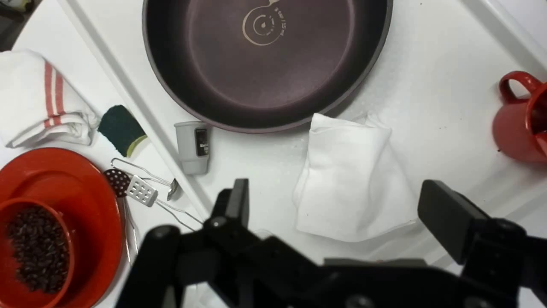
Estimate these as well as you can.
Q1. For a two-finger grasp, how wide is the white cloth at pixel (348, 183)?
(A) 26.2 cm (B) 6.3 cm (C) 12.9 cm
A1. C

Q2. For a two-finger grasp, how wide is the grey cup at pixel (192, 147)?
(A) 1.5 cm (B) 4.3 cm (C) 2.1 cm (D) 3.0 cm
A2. B

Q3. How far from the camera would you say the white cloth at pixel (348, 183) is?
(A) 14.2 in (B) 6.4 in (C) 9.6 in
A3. A

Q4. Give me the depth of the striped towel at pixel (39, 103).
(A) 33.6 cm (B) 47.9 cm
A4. B

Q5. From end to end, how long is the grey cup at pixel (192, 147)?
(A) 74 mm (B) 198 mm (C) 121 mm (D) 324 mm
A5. A

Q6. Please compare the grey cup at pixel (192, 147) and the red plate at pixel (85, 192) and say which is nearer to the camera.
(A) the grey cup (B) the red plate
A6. A

